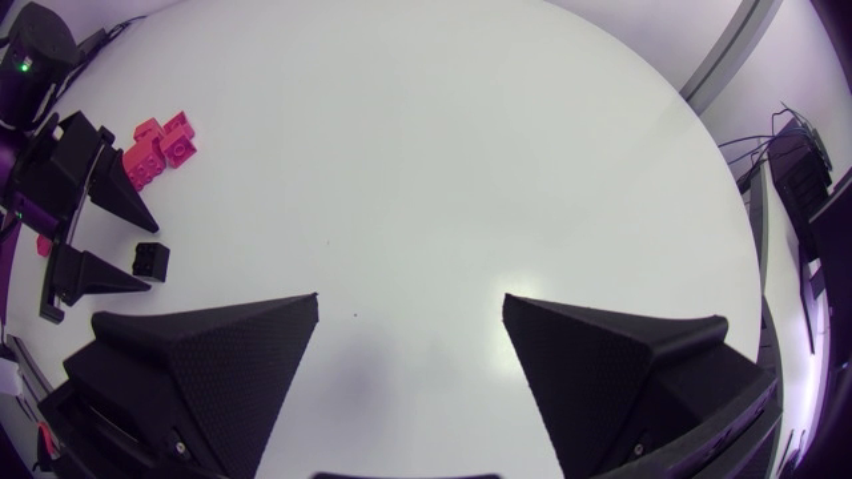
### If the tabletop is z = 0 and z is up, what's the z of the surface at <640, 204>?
About 0.0 cm.

